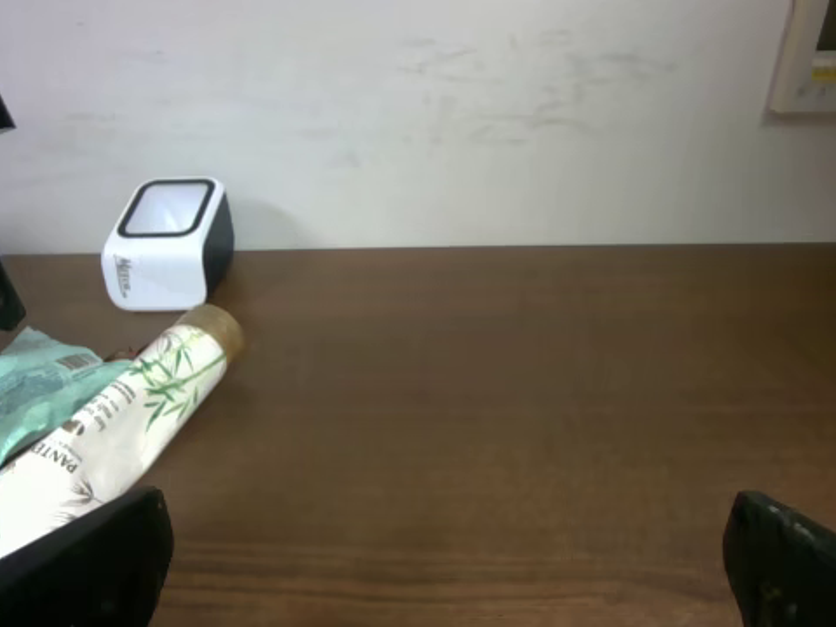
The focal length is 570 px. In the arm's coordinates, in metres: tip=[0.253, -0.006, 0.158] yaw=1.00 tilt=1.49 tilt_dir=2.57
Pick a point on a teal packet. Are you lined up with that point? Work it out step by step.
Teal packet: pixel (2, 406)
Spot straight below the gripper: below the image
Gap right in the image ~ -0.241 m
Gap up in the image ~ 0.171 m
Image right, in the arm's axes = (cos(yaw), sin(yaw)) = (cos(1.00), sin(1.00)) = (0.540, 0.841)
Image up, in the arm's axes = (-sin(yaw), cos(yaw)) = (-0.841, 0.540)
Move = gap right * image right + gap up * image up = -0.241 * (0.540, 0.841) + 0.171 * (-0.841, 0.540) = (-0.274, -0.110) m
New position = tip + move = (0.253, -0.006) + (-0.274, -0.110) = (-0.021, -0.116) m
Length of the move = sqrt((-0.274)**2 + (-0.110)**2) = 0.295 m
Lined up (within 0.02 m)? 0.295 >= 0.02, so no
